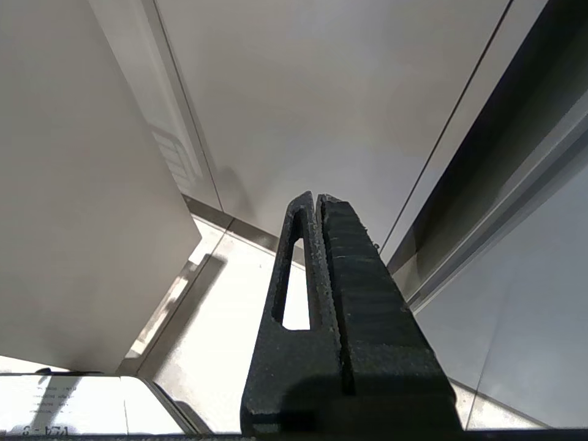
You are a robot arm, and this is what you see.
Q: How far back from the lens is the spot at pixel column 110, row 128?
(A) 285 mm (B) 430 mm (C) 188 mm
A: (B) 430 mm
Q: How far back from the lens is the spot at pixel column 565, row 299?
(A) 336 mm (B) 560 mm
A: (A) 336 mm
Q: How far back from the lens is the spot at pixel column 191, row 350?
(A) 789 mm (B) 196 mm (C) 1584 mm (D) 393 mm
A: (A) 789 mm
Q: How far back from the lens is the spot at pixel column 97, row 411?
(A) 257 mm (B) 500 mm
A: (B) 500 mm
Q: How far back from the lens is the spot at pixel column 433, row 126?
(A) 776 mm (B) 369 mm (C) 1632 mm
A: (B) 369 mm
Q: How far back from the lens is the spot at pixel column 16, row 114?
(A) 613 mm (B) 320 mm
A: (B) 320 mm
